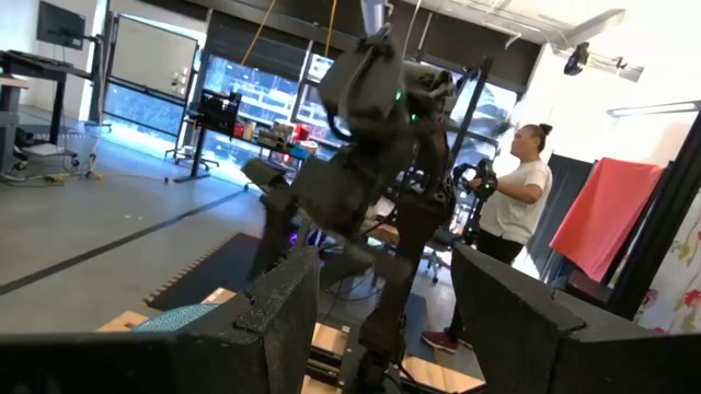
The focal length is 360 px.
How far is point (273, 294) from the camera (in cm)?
7.2
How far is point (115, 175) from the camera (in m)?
3.899
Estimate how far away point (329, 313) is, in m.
2.549
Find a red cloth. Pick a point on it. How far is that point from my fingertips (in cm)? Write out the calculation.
Where the fingertips would meet: pixel (387, 262), depth ≈ 11.0 cm
Red cloth: pixel (615, 195), depth ≈ 324.0 cm
Ahead = object depth - fingertip depth = 324.0 - 11.0 = 313.0 cm
Right of the fingertips ≈ 239.9 cm
Down from the fingertips ≈ -6.6 cm
Total distance = √(ahead² + right² + down²) = √(313.0² + 239.9² + (-6.6)²) = 394.4 cm
